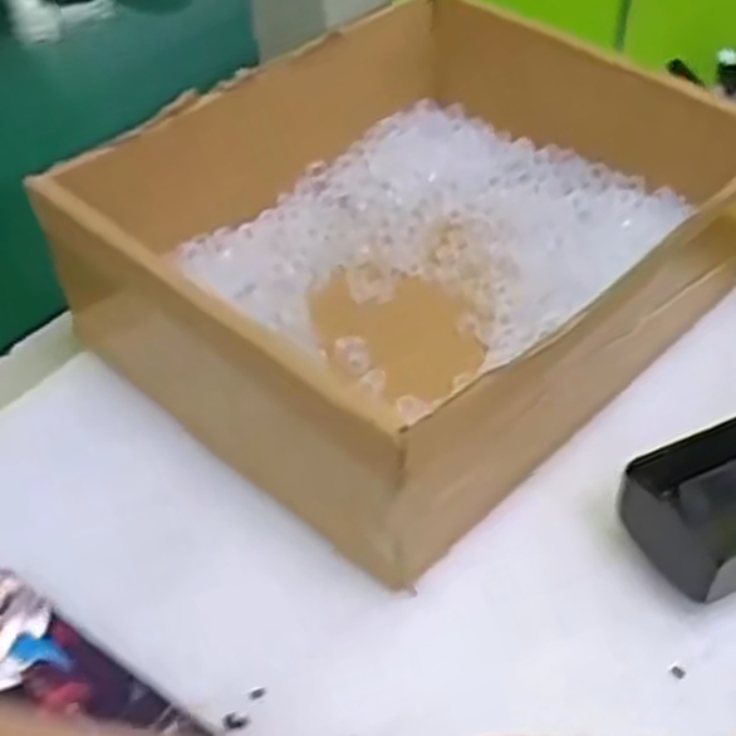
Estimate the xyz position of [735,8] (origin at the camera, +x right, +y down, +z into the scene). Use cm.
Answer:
(17.2, -16.9, 47.0)

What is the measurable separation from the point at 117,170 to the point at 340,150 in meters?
0.113

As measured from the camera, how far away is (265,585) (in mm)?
309

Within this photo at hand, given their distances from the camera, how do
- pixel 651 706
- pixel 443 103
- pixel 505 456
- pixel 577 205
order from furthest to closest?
pixel 443 103 → pixel 577 205 → pixel 505 456 → pixel 651 706

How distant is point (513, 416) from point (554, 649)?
7.0cm

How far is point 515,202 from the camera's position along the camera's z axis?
426 mm

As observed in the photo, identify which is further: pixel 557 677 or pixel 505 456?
pixel 505 456

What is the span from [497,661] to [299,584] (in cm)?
6.6

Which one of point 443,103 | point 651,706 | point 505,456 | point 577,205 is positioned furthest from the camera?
point 443,103

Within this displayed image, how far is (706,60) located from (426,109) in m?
0.141

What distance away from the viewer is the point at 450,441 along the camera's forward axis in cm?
27.5

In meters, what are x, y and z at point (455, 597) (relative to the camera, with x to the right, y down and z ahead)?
(0.027, 0.070, 0.302)

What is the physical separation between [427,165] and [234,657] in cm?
23.7

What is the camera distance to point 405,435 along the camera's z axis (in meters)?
0.257

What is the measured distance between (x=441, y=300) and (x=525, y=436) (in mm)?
93

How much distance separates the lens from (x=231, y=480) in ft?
1.105

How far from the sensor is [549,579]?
30.2cm

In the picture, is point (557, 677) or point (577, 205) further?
point (577, 205)

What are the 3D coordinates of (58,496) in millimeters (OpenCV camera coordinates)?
(-100, 42, 330)

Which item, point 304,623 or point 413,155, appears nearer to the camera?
point 304,623

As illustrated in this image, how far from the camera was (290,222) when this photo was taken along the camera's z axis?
1.369 ft

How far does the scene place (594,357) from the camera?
0.326 metres

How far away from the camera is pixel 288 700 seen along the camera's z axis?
279 millimetres
